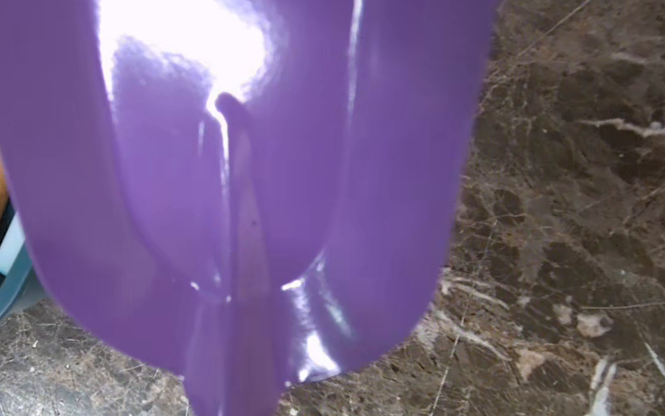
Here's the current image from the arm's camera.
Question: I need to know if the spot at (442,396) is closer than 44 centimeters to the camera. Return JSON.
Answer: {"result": true}

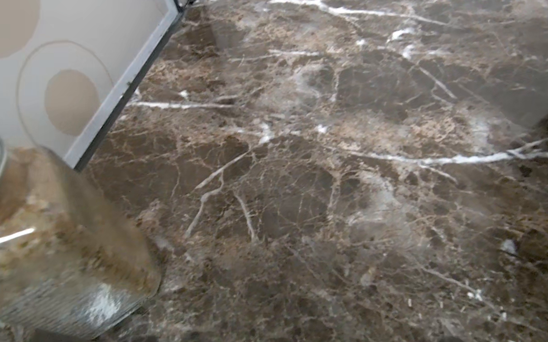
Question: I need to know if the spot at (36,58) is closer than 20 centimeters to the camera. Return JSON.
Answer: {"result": false}

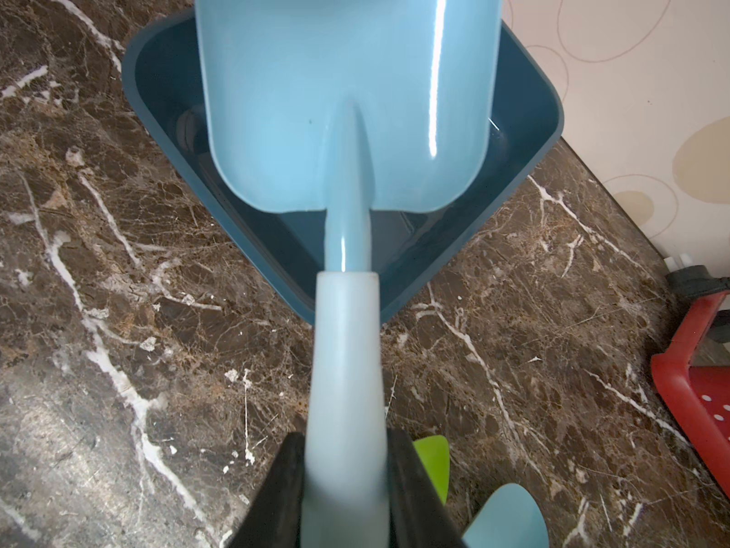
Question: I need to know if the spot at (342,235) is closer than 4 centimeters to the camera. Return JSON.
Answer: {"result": false}

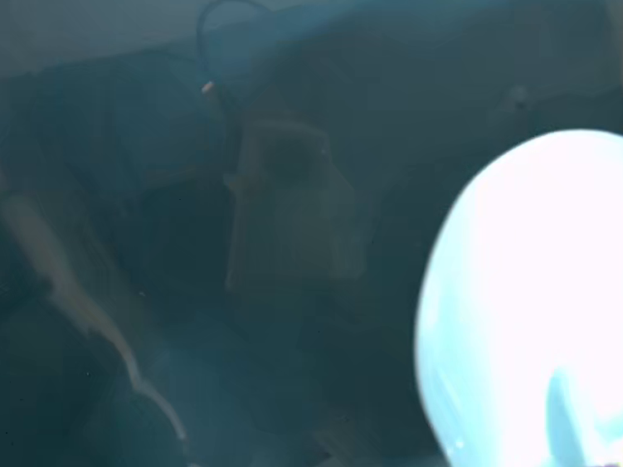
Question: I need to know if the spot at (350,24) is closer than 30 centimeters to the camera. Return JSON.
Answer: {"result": true}

